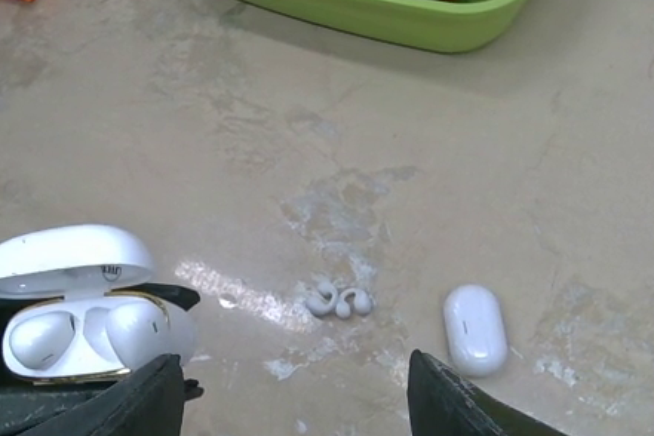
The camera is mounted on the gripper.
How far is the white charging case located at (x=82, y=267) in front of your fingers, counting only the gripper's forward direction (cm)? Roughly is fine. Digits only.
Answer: 2
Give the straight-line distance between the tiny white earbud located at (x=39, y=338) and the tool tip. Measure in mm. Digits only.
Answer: 68
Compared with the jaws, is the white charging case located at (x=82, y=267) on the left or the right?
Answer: left
